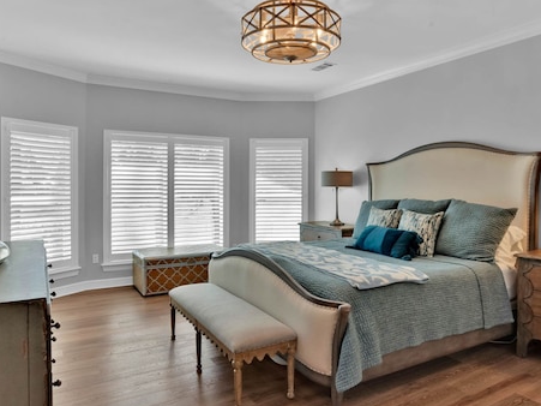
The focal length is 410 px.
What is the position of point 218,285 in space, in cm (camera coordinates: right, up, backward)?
(-46, -73, -370)

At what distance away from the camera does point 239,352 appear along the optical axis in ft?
7.98

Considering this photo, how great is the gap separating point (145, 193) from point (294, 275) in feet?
10.9

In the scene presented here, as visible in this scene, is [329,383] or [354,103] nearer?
[329,383]

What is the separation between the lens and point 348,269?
292 cm

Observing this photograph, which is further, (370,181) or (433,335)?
(370,181)

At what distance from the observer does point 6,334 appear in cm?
134

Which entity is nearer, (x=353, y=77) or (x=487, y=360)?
(x=487, y=360)

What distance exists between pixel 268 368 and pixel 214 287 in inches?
29.4

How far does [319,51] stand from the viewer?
2.78m

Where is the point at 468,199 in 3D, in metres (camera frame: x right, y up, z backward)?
(1.96, 0.03, -4.06)

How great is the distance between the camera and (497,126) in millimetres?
3919

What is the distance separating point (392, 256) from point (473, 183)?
1224 millimetres

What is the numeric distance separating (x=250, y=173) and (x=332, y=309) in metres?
4.01

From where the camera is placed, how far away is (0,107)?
4337 millimetres

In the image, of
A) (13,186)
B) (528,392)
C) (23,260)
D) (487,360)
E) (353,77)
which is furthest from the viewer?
(353,77)

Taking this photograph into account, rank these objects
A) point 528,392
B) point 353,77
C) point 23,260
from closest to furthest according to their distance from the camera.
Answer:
point 23,260
point 528,392
point 353,77

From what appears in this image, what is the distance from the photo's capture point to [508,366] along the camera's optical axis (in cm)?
311

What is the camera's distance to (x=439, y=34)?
377 centimetres

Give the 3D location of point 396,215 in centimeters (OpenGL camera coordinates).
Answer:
(127, -12, -414)

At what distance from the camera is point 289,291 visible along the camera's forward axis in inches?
107

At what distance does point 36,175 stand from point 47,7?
82.4 inches

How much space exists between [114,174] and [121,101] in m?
0.97
